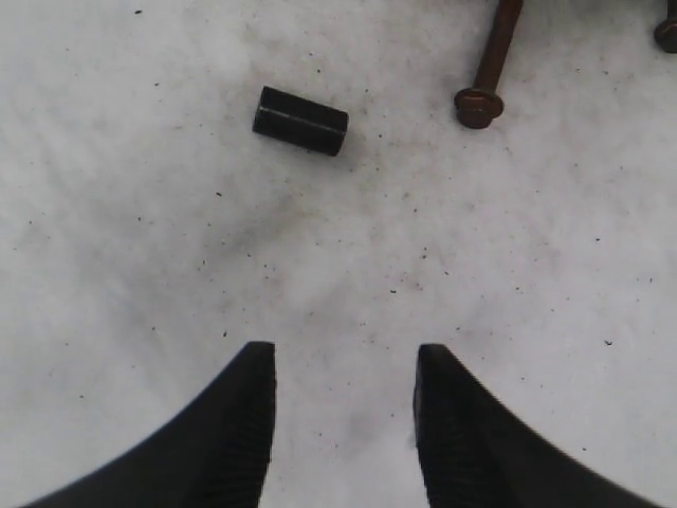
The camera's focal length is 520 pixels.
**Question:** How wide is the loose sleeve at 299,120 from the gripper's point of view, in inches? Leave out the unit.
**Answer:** 0.7

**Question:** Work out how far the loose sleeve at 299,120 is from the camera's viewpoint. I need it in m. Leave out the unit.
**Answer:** 0.192

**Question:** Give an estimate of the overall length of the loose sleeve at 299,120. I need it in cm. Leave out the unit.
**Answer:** 3.3

